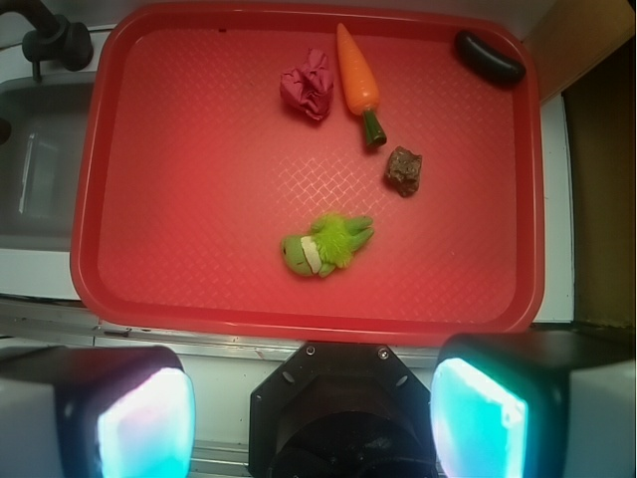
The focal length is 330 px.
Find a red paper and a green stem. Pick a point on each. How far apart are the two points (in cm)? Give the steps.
Red paper: at (308, 87), depth ≈ 27.3 cm
Green stem: at (372, 128), depth ≈ 27.8 cm
Difference in the image plane ≈ 6.5 cm
Depth difference = 27.8 - 27.3 = 0.5 cm
Distance = √(difference in the image plane² + depth difference²) = √(6.5² + 0.5²) = 6.5 cm
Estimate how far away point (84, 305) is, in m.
0.296
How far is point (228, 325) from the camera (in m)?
0.273
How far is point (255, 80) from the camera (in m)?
0.305
